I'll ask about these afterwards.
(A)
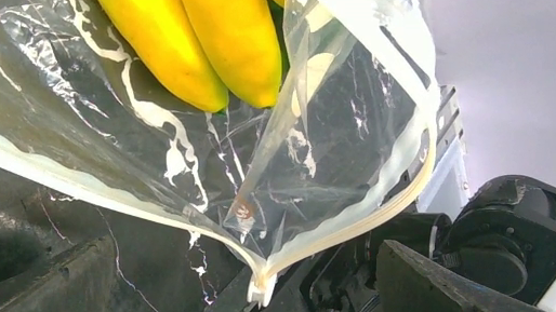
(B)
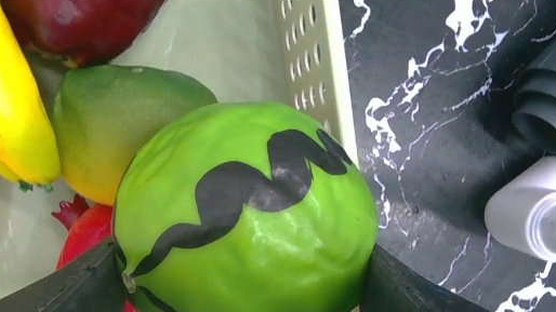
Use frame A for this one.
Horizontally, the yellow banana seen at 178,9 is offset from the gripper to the left.
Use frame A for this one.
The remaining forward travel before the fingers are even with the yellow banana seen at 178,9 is 10.5 cm.
